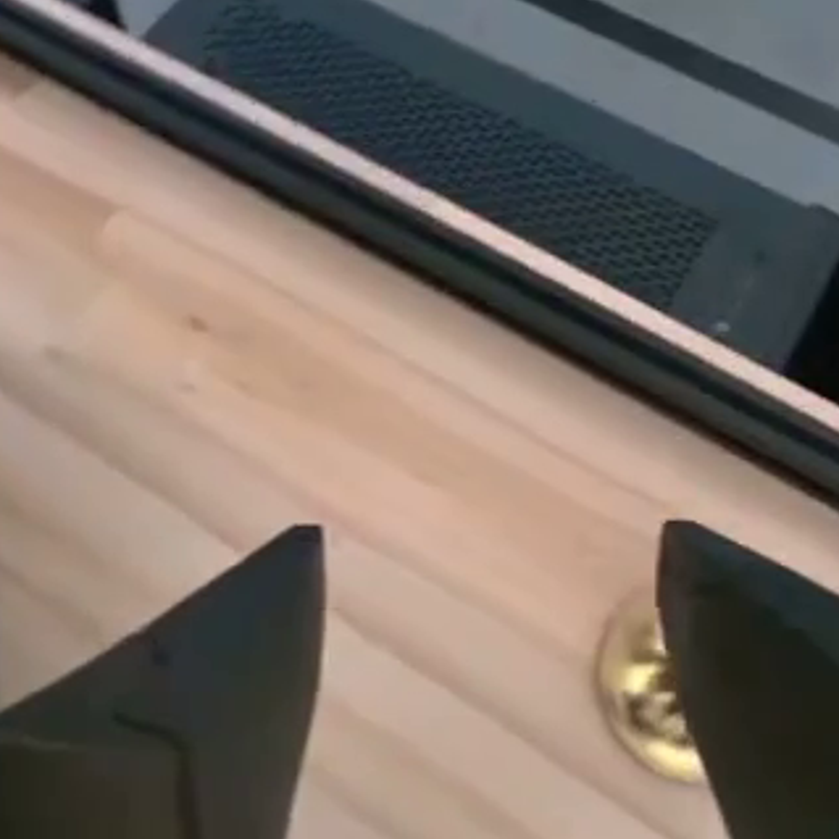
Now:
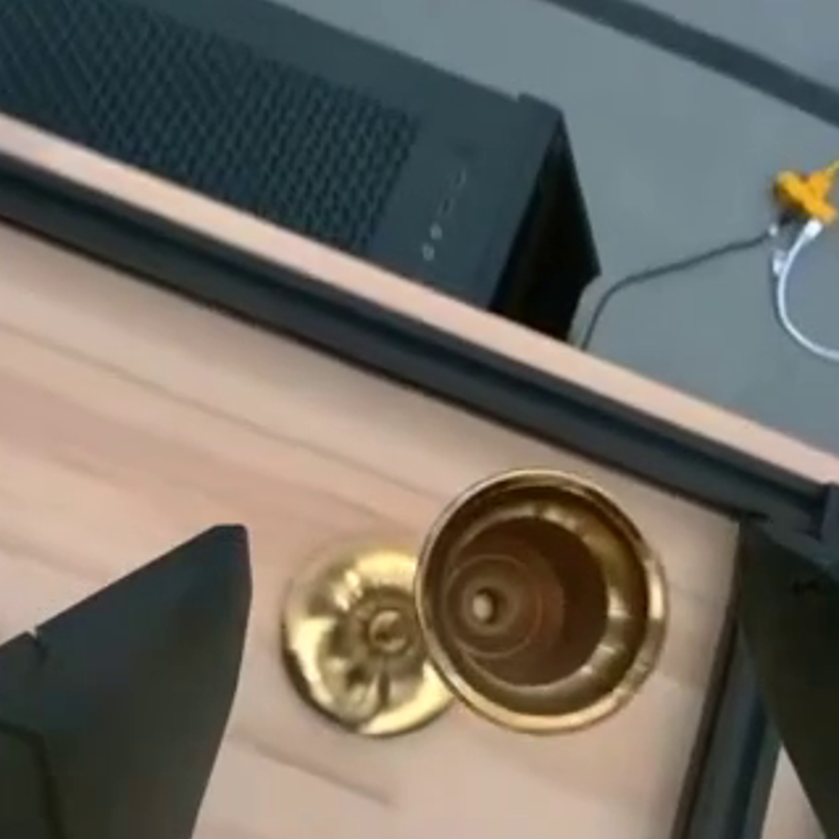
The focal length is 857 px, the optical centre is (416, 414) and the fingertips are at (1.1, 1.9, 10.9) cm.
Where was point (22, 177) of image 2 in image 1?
[426, 228]
